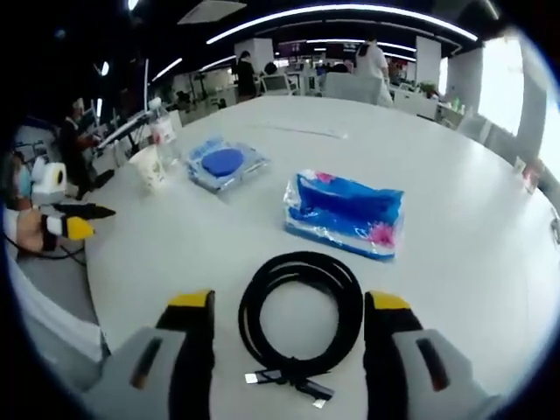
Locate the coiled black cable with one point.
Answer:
(299, 311)

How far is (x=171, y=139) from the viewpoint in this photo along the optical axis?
0.357 metres

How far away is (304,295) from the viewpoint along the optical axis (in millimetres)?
153

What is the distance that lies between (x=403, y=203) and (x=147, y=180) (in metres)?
0.452

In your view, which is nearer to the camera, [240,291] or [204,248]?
[240,291]

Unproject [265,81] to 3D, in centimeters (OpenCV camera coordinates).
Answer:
(-35.2, -207.4, 235.0)

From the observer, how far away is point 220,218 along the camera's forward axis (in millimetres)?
233

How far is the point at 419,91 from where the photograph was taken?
199.0 centimetres

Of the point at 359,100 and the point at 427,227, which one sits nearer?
the point at 427,227

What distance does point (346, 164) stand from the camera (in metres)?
0.306

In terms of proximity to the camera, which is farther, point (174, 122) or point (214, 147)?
point (174, 122)

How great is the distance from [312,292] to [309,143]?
0.324 m

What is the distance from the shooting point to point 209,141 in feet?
1.257

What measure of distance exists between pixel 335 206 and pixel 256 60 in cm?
585.1

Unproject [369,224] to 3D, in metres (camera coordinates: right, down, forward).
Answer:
(0.093, 0.013, 0.194)

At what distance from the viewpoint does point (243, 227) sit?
21.8 centimetres

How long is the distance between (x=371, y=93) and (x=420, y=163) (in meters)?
0.963

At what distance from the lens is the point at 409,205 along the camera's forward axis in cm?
22.1

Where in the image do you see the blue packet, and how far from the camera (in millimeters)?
(346,213), 205 millimeters
